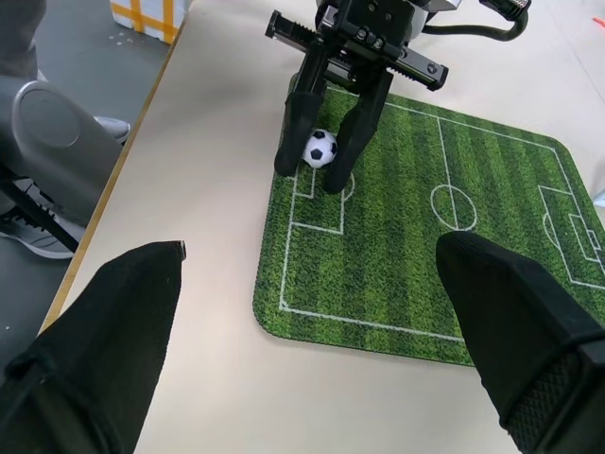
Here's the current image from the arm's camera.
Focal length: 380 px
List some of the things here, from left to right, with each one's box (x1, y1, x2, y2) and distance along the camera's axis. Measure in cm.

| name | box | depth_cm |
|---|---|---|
| gray shoe | [0, 207, 84, 259] | 84.6 |
| green soccer field mat | [253, 96, 605, 365] | 19.6 |

